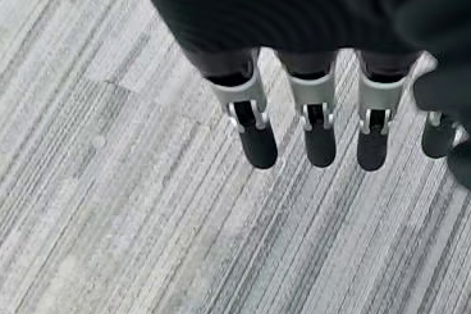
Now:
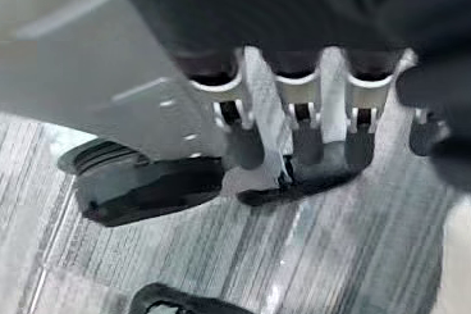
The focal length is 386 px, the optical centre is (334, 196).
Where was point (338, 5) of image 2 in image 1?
on the gripper
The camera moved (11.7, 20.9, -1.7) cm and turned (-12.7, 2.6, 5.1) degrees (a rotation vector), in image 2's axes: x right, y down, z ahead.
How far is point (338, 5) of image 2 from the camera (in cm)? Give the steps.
In image 1: it moves with the camera, so can't triangulate
Depth: about 7.2 cm
